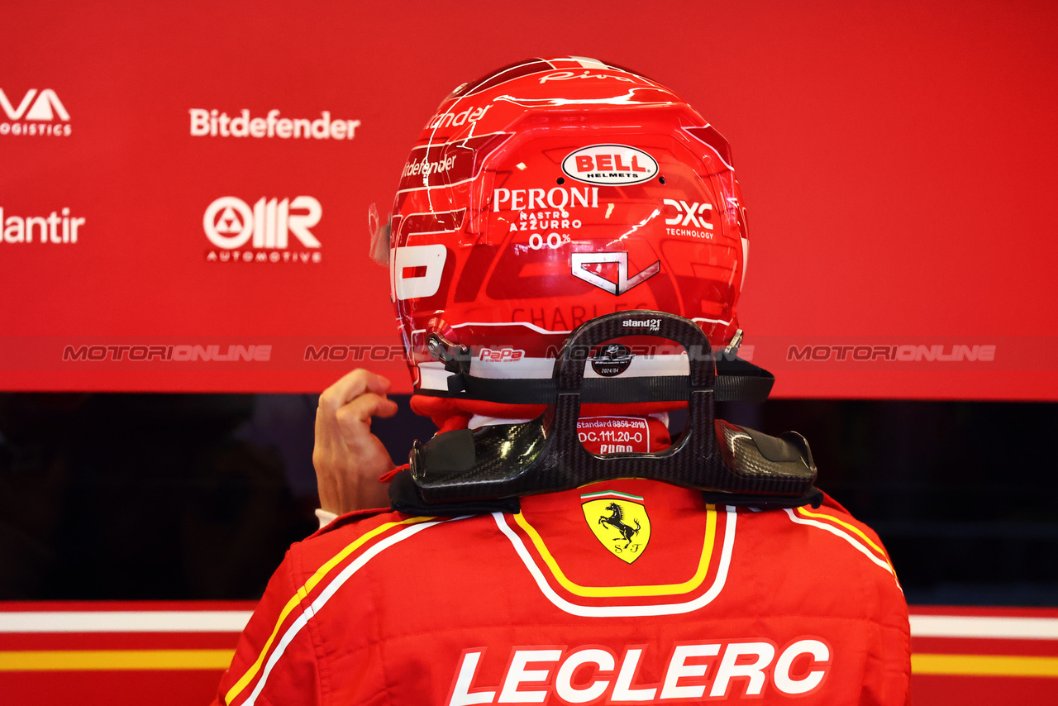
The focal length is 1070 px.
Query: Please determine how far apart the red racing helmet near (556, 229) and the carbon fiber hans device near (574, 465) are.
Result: Roughly 7.1 in in a straight line.
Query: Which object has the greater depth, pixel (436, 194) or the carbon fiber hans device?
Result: Pixel (436, 194) sits farther back.
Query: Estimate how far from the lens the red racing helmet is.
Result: I'd say 31.4 in.
